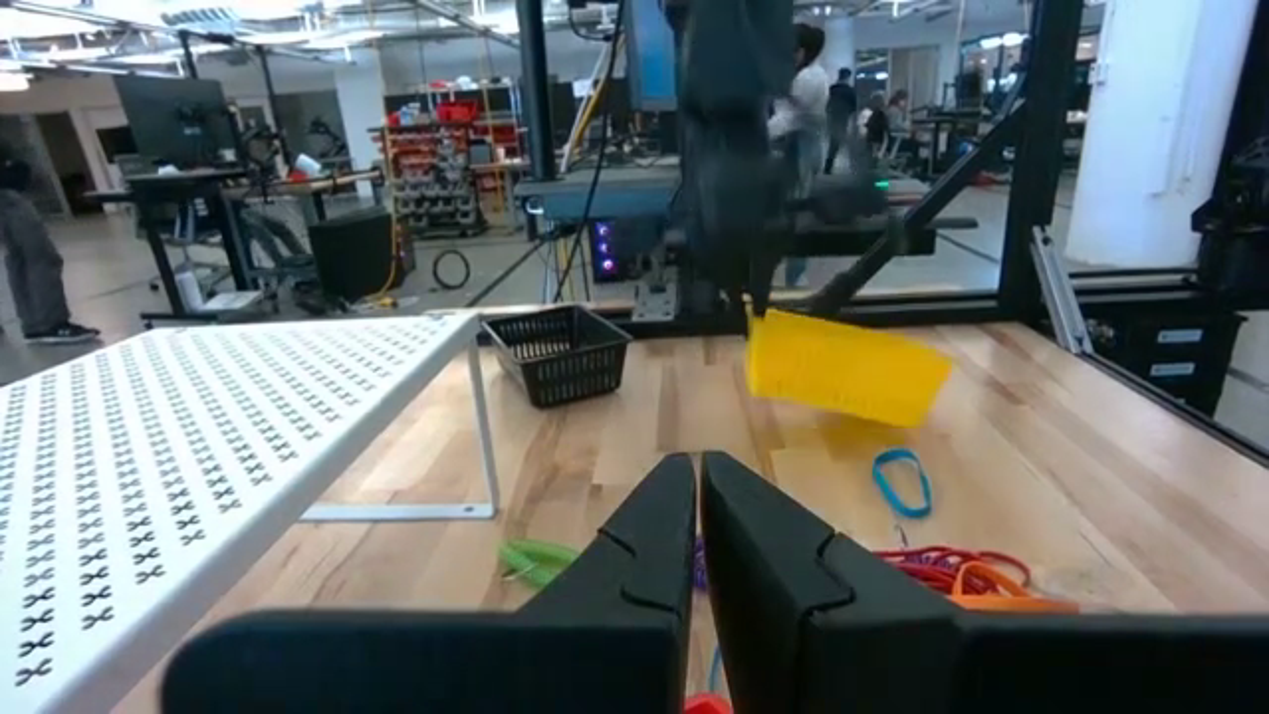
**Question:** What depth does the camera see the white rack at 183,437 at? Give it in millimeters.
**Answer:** The camera is 253 millimeters from the white rack at 183,437.

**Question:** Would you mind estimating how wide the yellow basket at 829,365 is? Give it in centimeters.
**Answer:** Close to 6.4 centimeters.

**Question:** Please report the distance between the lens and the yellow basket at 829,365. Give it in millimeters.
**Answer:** 489 millimeters from the camera.

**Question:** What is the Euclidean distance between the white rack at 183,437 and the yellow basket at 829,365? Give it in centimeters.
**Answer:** Estimated: 40.3 centimeters.

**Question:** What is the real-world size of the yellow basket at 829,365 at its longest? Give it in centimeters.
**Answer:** Looks like 15.1 centimeters.

